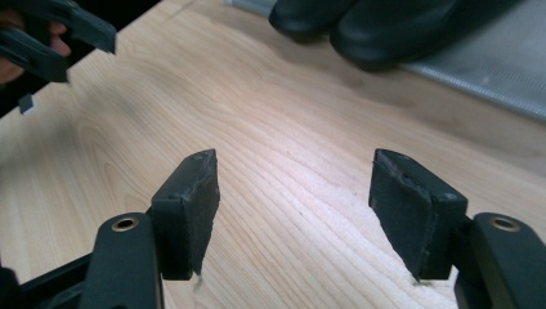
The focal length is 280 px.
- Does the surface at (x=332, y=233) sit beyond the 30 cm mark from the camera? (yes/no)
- No
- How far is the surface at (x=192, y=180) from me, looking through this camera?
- Approximately 7.6 cm
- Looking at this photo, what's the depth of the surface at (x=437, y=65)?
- Approximately 23.3 cm
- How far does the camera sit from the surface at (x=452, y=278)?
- Approximately 15.6 cm
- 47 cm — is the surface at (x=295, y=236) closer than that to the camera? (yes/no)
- Yes
